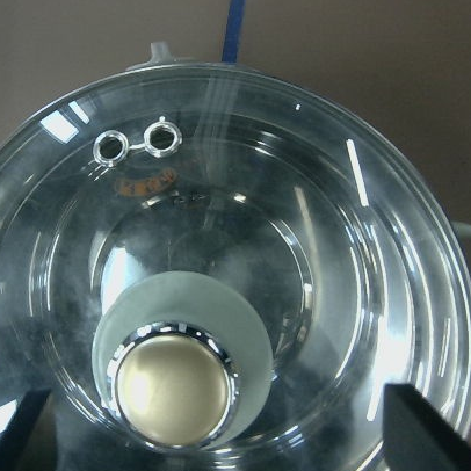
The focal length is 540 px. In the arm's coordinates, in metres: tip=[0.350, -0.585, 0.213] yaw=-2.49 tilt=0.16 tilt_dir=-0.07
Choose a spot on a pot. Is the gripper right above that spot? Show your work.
Pot: pixel (232, 327)
Going straight down, the gripper lands at: (216, 386)
Error right in the picture ≈ 0.006 m
Error up in the picture ≈ 0.014 m
Picture right, in the arm's axes = (cos(yaw), sin(yaw)) = (cos(-2.49), sin(-2.49)) = (-0.795, -0.606)
Picture up, in the arm's axes = (-sin(yaw), cos(yaw)) = (0.606, -0.795)
Move = error right · picture right + error up · picture up = 0.006 · (-0.795, -0.606) + 0.014 · (0.606, -0.795) = (0.004, -0.015) m
New position = tip + move = (0.350, -0.585) + (0.004, -0.015) = (0.354, -0.600) m
Length of the move = √(0.004² + (-0.015)²) = 0.016 m
Lined up (within 0.02 m)? 0.016 < 0.02, so yes
